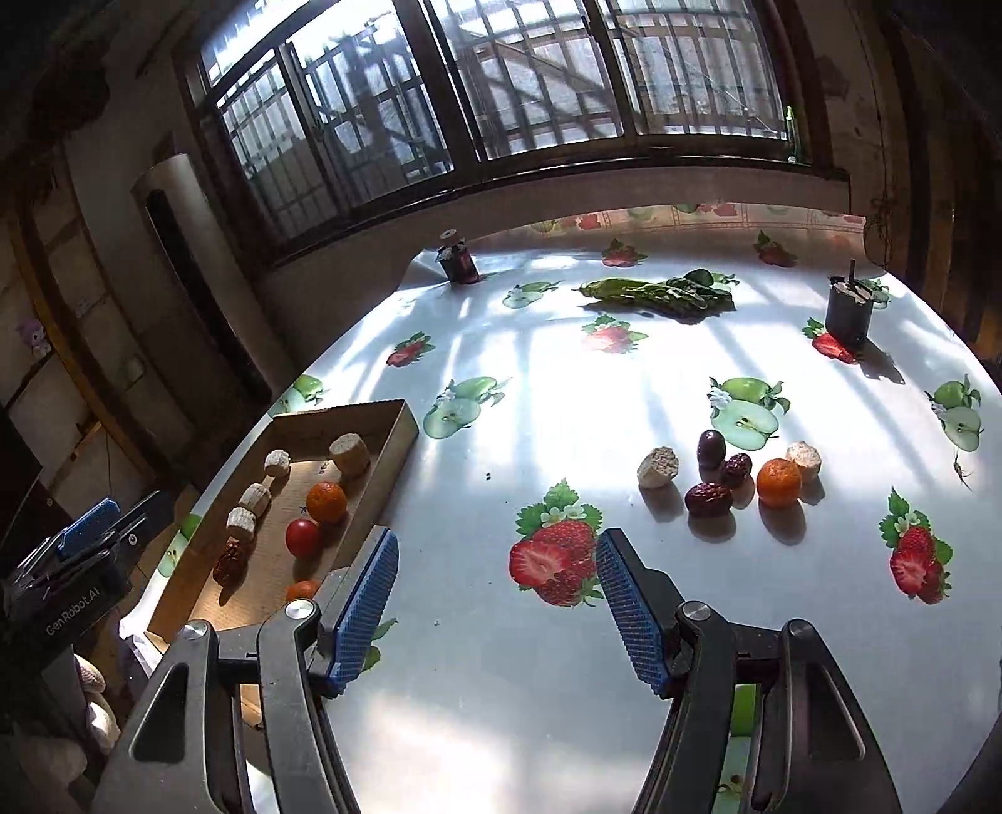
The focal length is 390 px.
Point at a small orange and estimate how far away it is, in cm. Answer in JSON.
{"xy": [777, 481], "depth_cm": 19.0}
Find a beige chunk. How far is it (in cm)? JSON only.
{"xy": [349, 453], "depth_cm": 32.6}
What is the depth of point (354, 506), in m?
0.313
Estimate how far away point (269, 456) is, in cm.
36.5
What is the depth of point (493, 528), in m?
0.261
